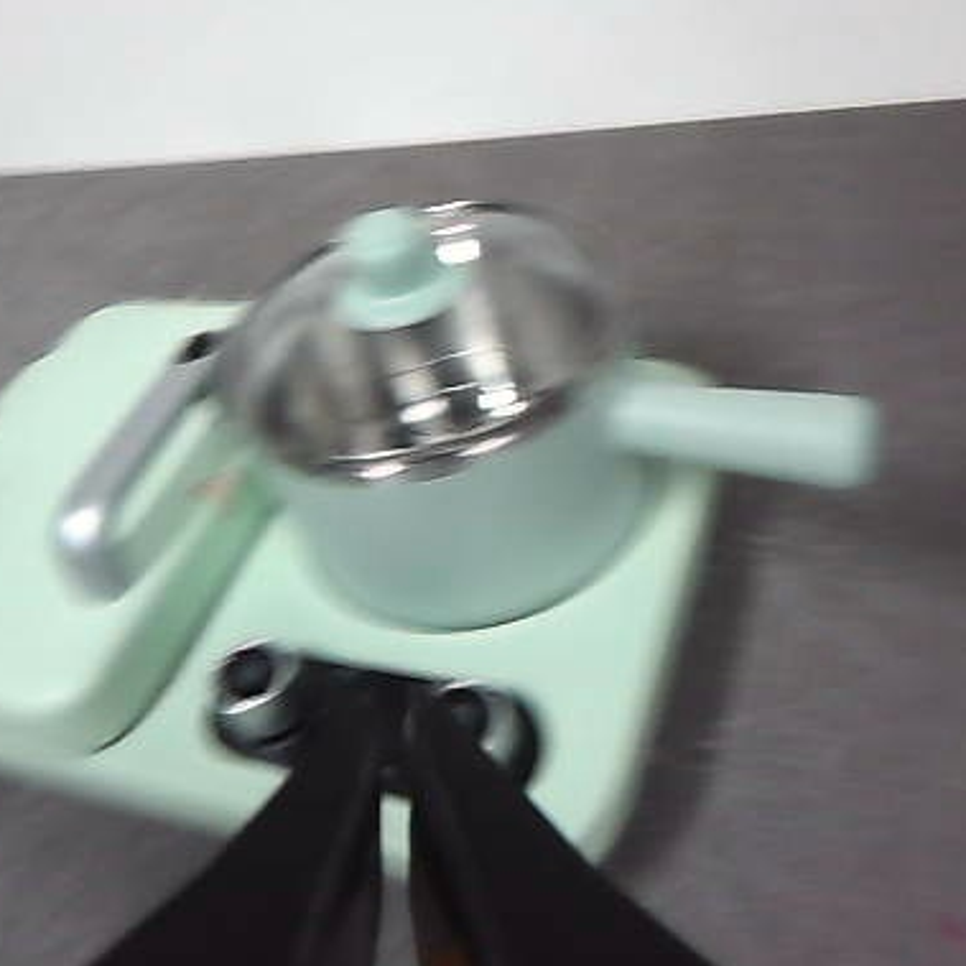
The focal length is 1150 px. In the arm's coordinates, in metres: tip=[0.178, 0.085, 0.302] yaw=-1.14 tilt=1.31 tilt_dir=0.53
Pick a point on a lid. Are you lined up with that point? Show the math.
Lid: at (439, 330)
Going straight down, the gripper lands: below the picture
Error right in the picture ≈ -0.023 m
Error up in the picture ≈ 0.295 m
Picture right, in the arm's axes = (cos(yaw), sin(yaw)) = (cos(-1.14), sin(-1.14)) = (0.418, -0.909)
Picture up, in the arm's axes = (-sin(yaw), cos(yaw)) = (0.909, 0.418)
Move = error right × picture right + error up × picture up = -0.023 × (0.418, -0.909) + 0.295 × (0.909, 0.418) = (0.259, 0.144) m
Target = tip + move = (0.178, 0.085) + (0.259, 0.144) = (0.437, 0.229) m
Length of the move = √(0.259² + 0.144²) = 0.296 m
Lined up (within 0.02 m)? 0.296 ≥ 0.02, so no
